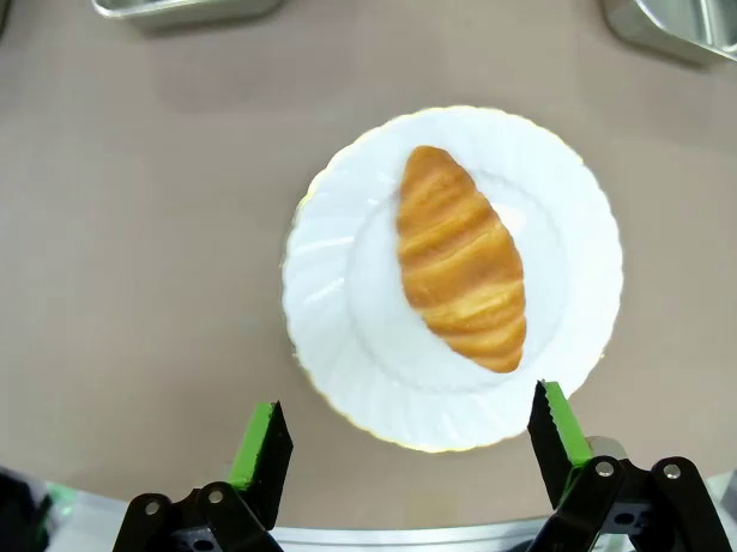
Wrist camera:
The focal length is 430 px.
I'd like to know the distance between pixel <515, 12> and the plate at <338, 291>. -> 223 mm
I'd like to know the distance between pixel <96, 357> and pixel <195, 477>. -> 123 mm
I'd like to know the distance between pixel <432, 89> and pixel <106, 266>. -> 252 mm
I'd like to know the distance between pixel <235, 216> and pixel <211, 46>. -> 117 mm
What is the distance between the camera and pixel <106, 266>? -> 271 mm
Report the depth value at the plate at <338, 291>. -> 268 mm
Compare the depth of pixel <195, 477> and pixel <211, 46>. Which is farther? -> Pixel <195, 477>
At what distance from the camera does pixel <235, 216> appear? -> 267 mm
